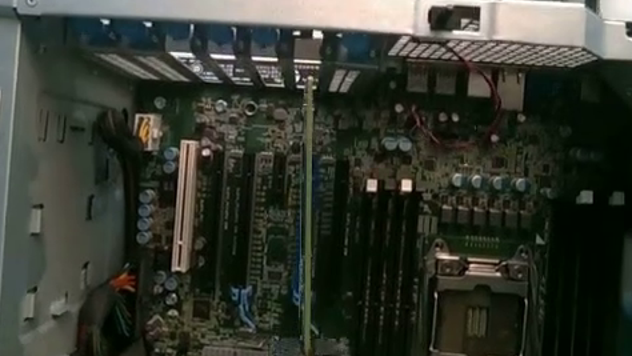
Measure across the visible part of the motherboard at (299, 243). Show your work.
Actual size ≈ 27.0 cm
Opposite edges: (136, 236), (545, 254)
Size in pixels = √((545 − 136)² + (254 − 236)²) = 409 px
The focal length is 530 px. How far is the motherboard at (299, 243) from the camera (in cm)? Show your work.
Depth = focal length × actual size / size in pixels = 530 × 27.0 / 409 = 35.0 cm
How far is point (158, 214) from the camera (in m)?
0.354
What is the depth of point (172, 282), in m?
0.346
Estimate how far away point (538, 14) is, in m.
0.200
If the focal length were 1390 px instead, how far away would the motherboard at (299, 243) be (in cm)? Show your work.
Depth = focal length × actual size / size in pixels = 1390 × 27.0 / 409 = 91.8 cm
